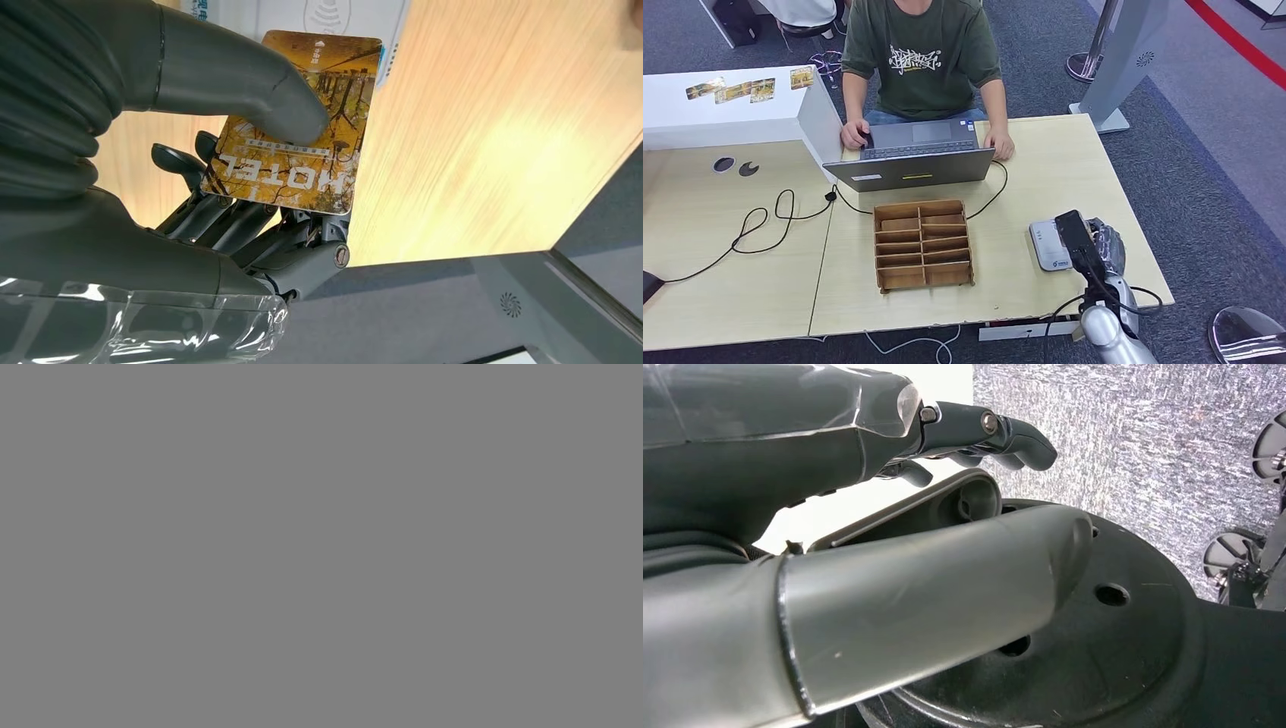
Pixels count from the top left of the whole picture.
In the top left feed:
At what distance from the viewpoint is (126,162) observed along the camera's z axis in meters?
0.219

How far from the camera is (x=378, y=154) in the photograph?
28.2cm

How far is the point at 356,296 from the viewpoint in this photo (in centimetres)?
186.7

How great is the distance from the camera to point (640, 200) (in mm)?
2247

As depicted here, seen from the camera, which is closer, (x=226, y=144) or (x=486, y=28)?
(x=226, y=144)

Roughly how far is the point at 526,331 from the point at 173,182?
1.384m

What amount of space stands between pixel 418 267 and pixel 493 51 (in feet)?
5.921

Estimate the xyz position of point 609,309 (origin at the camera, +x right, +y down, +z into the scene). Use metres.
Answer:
(1.288, 0.551, 1.444)

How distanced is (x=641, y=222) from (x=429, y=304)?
69.91 inches

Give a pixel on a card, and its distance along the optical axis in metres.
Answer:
[304,176], 0.117 metres

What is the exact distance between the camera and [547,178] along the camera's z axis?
384 millimetres

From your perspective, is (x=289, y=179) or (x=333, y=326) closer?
(x=289, y=179)

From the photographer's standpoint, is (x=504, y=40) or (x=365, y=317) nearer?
(x=504, y=40)

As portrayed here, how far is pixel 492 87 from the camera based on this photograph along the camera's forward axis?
0.278 m

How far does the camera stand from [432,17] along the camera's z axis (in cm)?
22.4

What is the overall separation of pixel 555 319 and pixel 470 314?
1.507 m

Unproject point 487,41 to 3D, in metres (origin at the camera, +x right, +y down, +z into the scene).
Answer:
(0.129, -0.112, 0.250)

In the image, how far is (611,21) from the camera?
275 millimetres
